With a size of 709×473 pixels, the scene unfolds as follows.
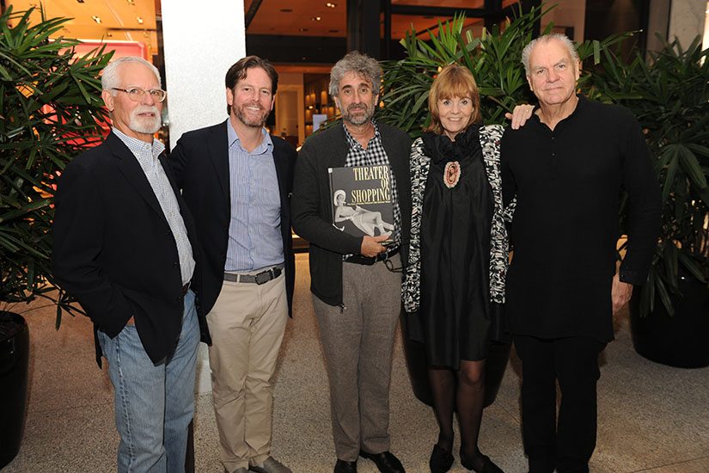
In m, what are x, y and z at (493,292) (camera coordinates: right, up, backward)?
(0.63, -0.25, -2.60)

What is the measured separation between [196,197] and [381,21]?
5725 millimetres

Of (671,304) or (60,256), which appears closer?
(60,256)

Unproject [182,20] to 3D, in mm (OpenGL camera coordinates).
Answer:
(-1056, 1328, -3537)

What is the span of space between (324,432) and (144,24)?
884 centimetres

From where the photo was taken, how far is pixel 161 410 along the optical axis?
2070 millimetres

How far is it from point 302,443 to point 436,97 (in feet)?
6.56

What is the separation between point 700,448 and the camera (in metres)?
3.09

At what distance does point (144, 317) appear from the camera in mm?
1977

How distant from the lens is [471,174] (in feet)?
8.32

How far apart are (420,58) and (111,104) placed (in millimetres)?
2077

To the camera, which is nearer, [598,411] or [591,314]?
[591,314]

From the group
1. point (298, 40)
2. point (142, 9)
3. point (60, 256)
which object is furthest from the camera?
point (298, 40)

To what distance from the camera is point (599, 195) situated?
2.31 meters

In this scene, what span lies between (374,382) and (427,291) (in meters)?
0.54

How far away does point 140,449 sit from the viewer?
202 cm

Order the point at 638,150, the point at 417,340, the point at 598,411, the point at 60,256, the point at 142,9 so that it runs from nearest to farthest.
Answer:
the point at 60,256 → the point at 638,150 → the point at 417,340 → the point at 598,411 → the point at 142,9

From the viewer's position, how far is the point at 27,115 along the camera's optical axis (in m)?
2.90

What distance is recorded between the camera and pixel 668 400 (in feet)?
12.1

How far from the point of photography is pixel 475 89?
2555mm

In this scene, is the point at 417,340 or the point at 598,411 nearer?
the point at 417,340

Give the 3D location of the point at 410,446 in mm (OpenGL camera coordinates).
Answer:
(305, -1148, -3145)

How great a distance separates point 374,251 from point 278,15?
8.28 meters
